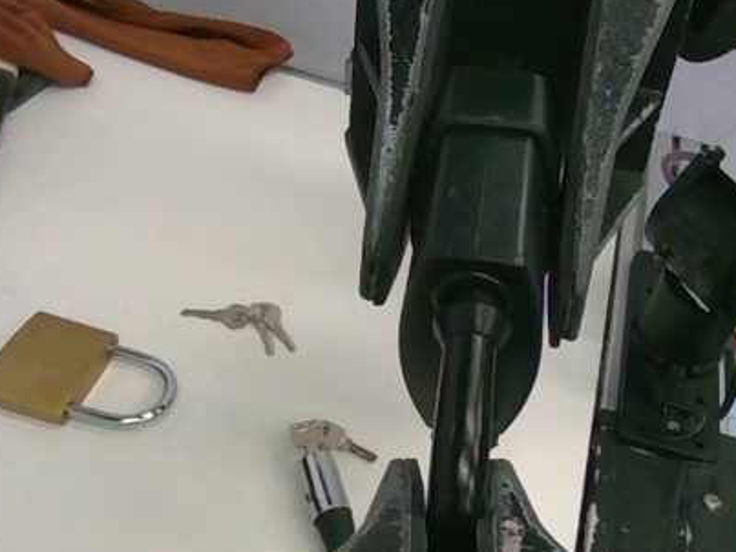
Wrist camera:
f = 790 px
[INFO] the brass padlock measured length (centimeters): 10
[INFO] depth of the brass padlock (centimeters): 44
